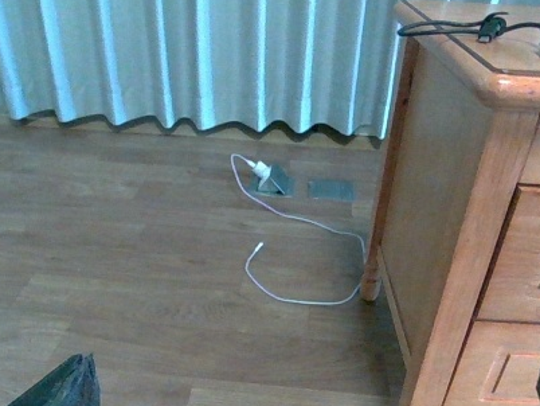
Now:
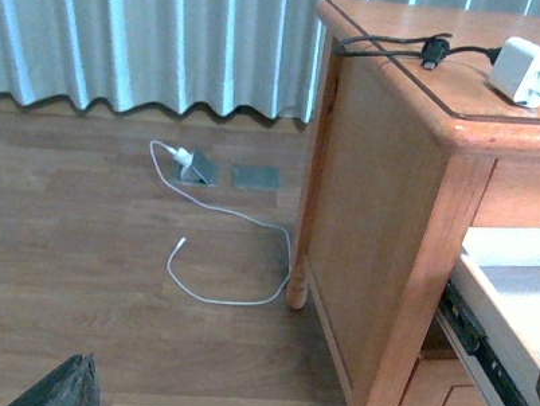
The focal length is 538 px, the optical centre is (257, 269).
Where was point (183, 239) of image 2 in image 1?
[260, 244]
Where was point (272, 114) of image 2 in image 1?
[347, 132]
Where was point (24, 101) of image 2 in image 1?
[117, 122]
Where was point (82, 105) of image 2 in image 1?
[168, 125]
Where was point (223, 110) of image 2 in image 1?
[300, 128]
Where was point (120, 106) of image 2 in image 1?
[203, 126]
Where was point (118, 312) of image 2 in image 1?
[199, 307]
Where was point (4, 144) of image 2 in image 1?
[98, 159]
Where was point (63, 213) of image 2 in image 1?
[150, 218]
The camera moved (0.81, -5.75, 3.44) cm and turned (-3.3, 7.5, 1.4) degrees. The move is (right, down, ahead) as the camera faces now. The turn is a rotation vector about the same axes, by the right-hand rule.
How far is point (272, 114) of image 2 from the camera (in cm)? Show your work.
Same point in image 1: (347, 132)
Lens distortion: small
With the camera's turn undone = (347, 132) rotated by (3.3, -7.5, -1.4) degrees = (273, 99)
Shift in y = 99 - 114 = -15 px
Pixels from centre = 99 - 269 = -170 px
Depth = (focal length · move down - pixels from centre · move ahead) / shift = (538 · (-5.75) - (-170) · 3.44) / (-15) = (-3093.5 - (-584.8)) / (-15) = -2508.7 / (-15) = 167.2 cm
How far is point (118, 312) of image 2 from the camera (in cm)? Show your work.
Same point in image 1: (199, 307)
Lens distortion: small
With the camera's turn undone = (199, 307) rotated by (3.3, -7.5, -1.4) degrees = (127, 279)
Shift in y = 279 - 312 = -33 px
Pixels from centre = 279 - 269 = 10 px
Depth = (focal length · move down - pixels from centre · move ahead) / shift = (538 · (-5.75) - 10 · 3.44) / (-33) = (-3093.5 - 34.4) / (-33) = -3127.9 / (-33) = 94.8 cm
